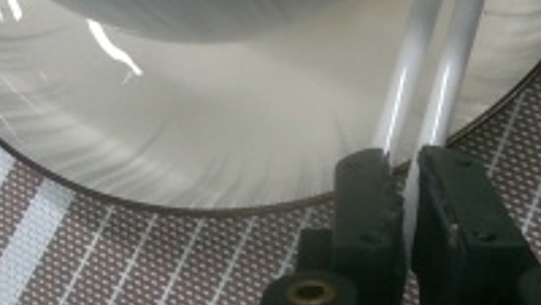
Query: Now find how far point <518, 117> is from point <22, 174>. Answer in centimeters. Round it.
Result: 14 centimeters
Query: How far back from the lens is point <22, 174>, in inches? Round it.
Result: 7 inches
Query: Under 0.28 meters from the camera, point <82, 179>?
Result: Yep
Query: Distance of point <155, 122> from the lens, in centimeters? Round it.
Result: 16 centimeters
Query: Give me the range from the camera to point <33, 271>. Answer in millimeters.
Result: 169 millimeters
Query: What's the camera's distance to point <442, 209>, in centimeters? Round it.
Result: 8 centimeters
